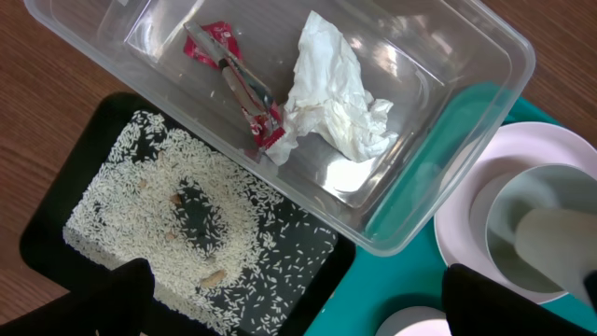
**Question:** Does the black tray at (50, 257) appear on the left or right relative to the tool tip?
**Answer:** It's left for the black tray at (50, 257).

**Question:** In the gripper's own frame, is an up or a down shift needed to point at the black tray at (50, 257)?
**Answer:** Move the gripper down.

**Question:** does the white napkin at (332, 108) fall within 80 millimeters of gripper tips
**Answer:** no

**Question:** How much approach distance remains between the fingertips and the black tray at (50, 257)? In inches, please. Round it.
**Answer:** The black tray at (50, 257) is 7 inches ahead.

